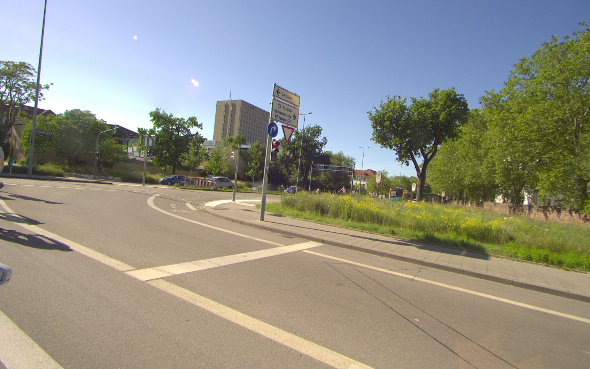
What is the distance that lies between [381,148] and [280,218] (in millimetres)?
17967

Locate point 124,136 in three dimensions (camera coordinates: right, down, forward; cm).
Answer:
(-4419, -1383, 7812)

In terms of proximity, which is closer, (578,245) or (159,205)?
(578,245)

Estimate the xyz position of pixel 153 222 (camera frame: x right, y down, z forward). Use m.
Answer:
(-4.48, 0.90, 9.52)

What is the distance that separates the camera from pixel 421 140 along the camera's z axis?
24690 millimetres

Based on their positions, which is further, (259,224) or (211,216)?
(211,216)

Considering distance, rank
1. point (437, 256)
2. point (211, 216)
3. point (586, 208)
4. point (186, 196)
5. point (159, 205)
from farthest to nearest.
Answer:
point (586, 208) → point (186, 196) → point (159, 205) → point (211, 216) → point (437, 256)

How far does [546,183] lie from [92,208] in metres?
35.7

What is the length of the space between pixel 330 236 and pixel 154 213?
21.9ft

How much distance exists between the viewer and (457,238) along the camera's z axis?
11.2 metres

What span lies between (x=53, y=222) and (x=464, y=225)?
13124 mm

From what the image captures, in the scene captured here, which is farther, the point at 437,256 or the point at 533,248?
the point at 533,248

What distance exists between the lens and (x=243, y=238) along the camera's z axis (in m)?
8.76

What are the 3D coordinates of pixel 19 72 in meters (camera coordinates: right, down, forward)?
(-46.55, -19.51, 50.99)

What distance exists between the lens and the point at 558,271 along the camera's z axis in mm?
8515

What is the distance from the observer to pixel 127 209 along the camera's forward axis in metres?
11.6

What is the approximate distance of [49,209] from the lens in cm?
935

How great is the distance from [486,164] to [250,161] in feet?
157

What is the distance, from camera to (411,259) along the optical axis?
830 centimetres

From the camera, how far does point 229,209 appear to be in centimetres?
1508

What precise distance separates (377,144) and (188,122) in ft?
134

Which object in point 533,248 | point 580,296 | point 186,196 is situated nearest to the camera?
point 580,296

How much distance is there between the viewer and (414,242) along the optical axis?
1096cm
